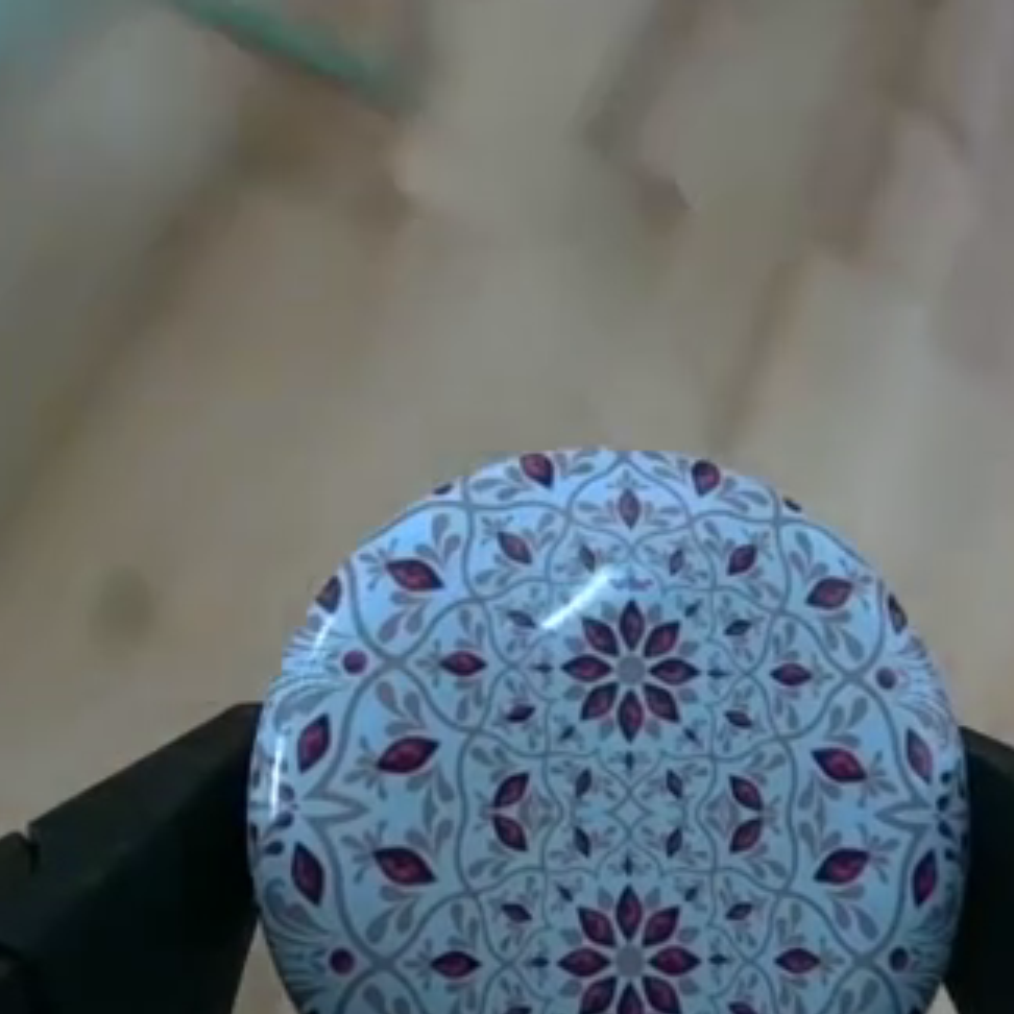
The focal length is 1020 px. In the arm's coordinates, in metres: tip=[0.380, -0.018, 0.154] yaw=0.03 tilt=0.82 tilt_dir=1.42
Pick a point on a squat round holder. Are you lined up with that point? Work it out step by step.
Squat round holder: at (611, 768)
Spot straight below the gripper: (584, 750)
Error right in the picture: about -0.005 m (measured parallel to the ground, though from here the point appears right of the landing spot)
Error up in the picture: about -0.009 m
Picture right, in the arm's axes = (cos(yaw), sin(yaw)) = (cos(0.03), sin(0.03)) = (1.000, 0.030)
Picture up, in the arm's axes = (-sin(yaw), cos(yaw)) = (-0.030, 1.000)
Move = error right * picture right + error up * picture up = -0.005 * (1.000, 0.030) + (-0.009) * (-0.030, 1.000) = (-0.005, -0.009) m
Goal = tip + move = (0.380, -0.018) + (-0.005, -0.009) = (0.375, -0.027) m
Distance to move = sqrt((-0.005)^2 + (-0.009)^2) = 0.010 m
Lined up (within 0.02 m)? 0.010 < 0.02, so yes
